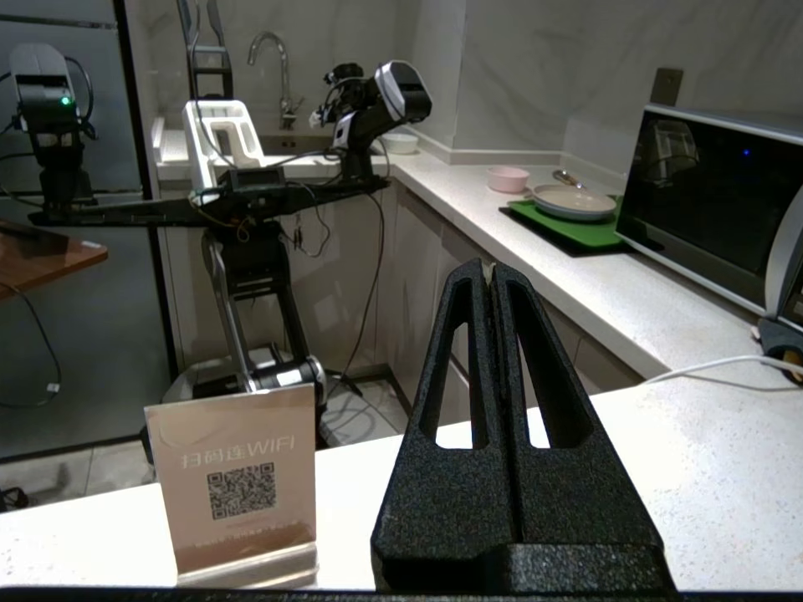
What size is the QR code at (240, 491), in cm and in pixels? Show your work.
True span ≈ 4.4 cm
Edges: (209, 497), (275, 485)
Span in pixels = sqrt((275 - 209)^2 + (497 - 485)^2) = 67 px
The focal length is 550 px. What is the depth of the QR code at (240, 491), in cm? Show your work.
Depth = focal length * true span / span in pixels = 550 * 4.4 / 67 = 36.1 cm
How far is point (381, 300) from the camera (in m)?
1.917
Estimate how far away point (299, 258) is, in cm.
172.2
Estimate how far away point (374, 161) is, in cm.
159.8
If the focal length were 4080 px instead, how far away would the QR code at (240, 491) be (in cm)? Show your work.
Depth = focal length * true span / span in pixels = 4080 * 4.4 / 67 = 267.9 cm
